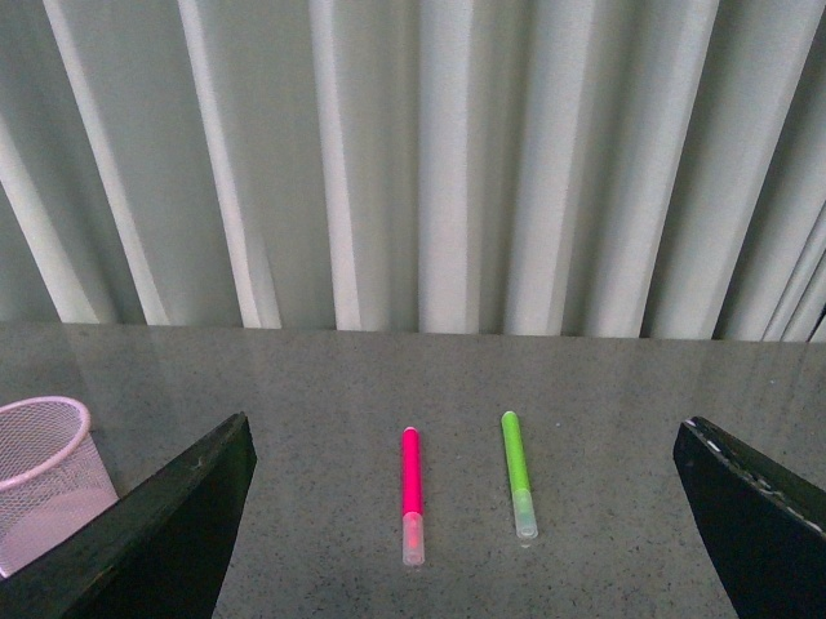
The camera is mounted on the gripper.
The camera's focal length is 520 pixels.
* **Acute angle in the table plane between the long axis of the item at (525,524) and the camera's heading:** 3 deg
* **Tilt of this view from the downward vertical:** 62 deg
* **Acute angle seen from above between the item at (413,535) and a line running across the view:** 88 deg
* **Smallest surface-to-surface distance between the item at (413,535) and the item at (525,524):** 2.8 in
